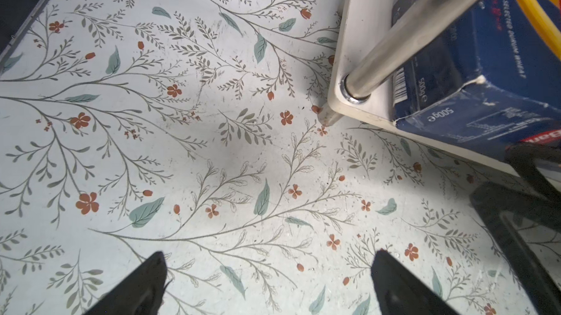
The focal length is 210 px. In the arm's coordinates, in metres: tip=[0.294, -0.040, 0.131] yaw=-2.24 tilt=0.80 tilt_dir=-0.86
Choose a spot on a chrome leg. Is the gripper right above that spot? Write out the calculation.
Chrome leg: pixel (407, 44)
Spot straight below the gripper: (246, 236)
Error right in the picture: about 0.083 m
Error up in the picture: about 0.111 m
Picture right, in the arm's axes = (cos(yaw), sin(yaw)) = (cos(-2.24), sin(-2.24)) = (-0.620, -0.784)
Picture up, in the arm's axes = (-sin(yaw), cos(yaw)) = (0.784, -0.620)
Move = error right * picture right + error up * picture up = 0.083 * (-0.620, -0.784) + 0.111 * (0.784, -0.620) = (0.036, -0.134) m
Target = tip + move = (0.294, -0.040) + (0.036, -0.134) = (0.330, -0.174) m
Distance to move = sqrt(0.036^2 + (-0.134)^2) = 0.139 m
Lined up (within 0.02 m)? 0.139 >= 0.02, so no
